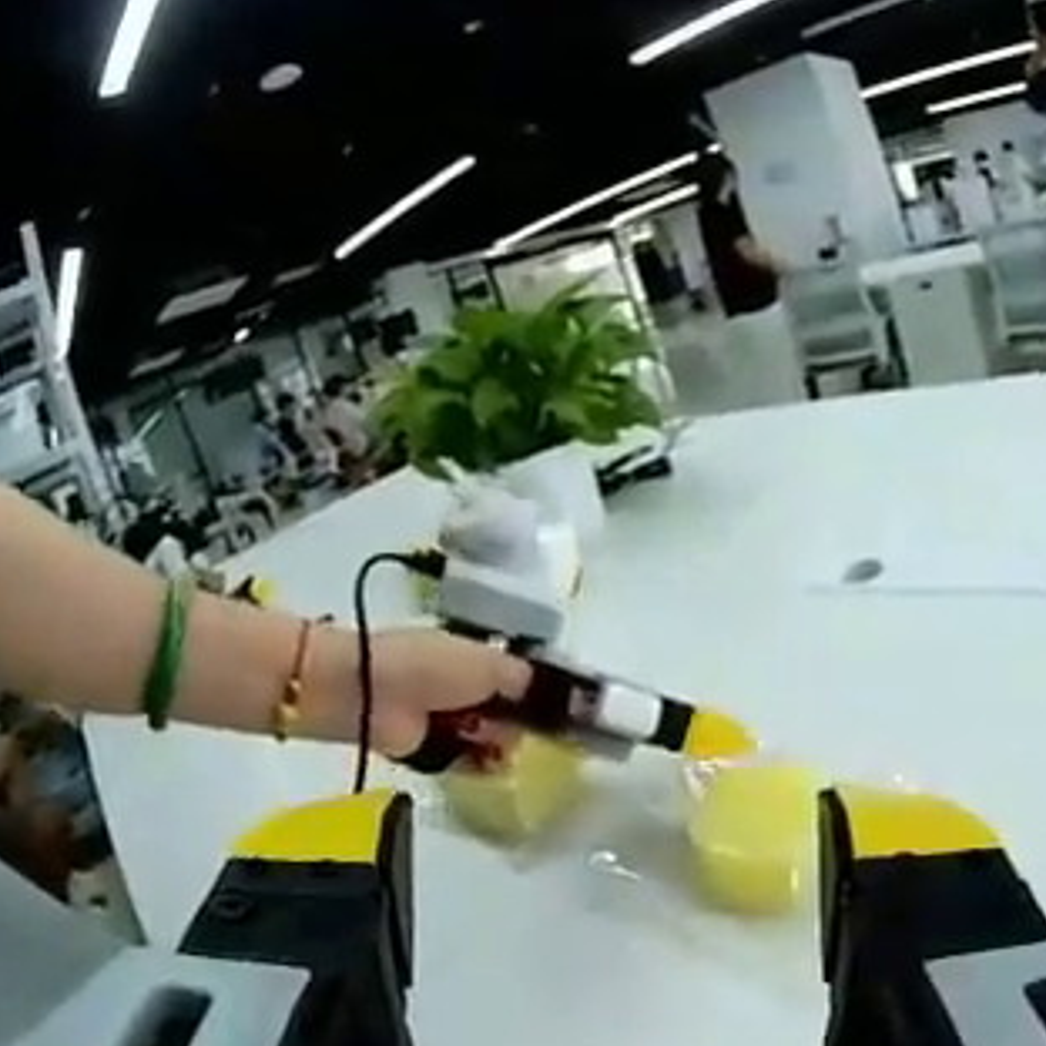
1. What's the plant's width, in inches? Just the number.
7.3
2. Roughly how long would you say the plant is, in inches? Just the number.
14.7
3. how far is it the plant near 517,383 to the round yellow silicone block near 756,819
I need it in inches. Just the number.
24.6
